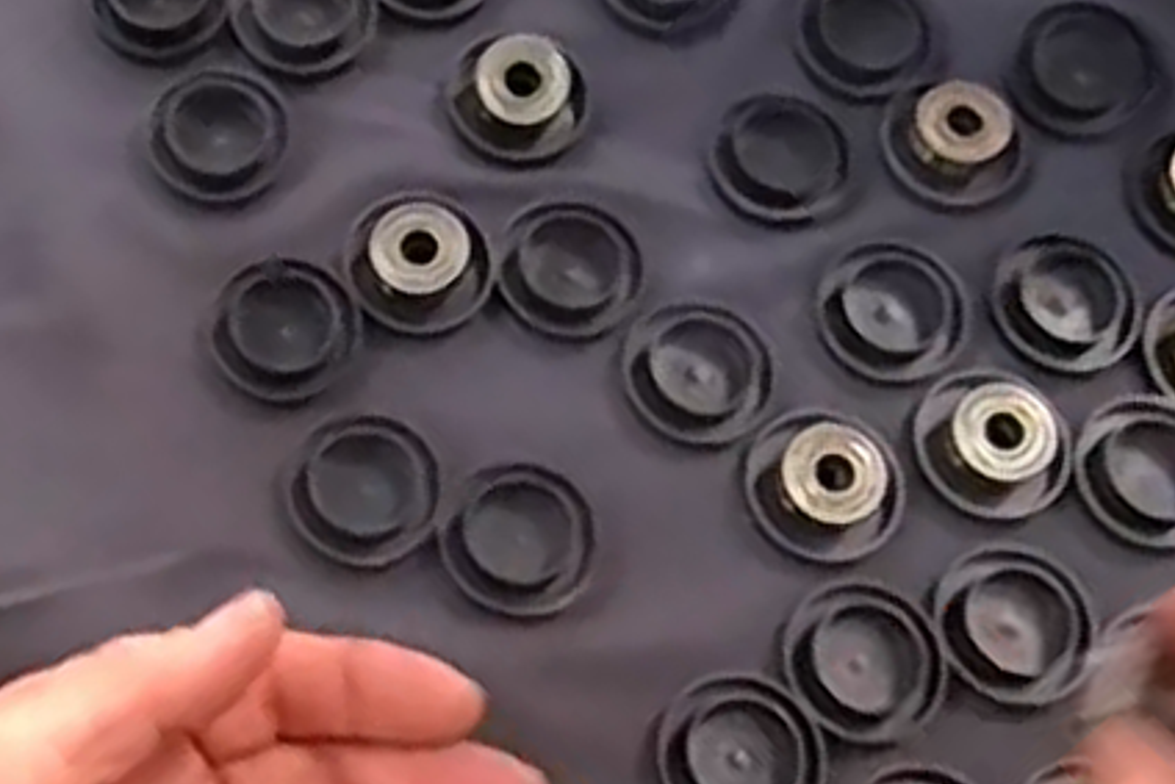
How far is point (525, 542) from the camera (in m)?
0.36
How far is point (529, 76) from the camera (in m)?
0.40
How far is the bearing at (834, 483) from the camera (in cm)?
37.6
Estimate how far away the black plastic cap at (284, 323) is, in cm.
38.5
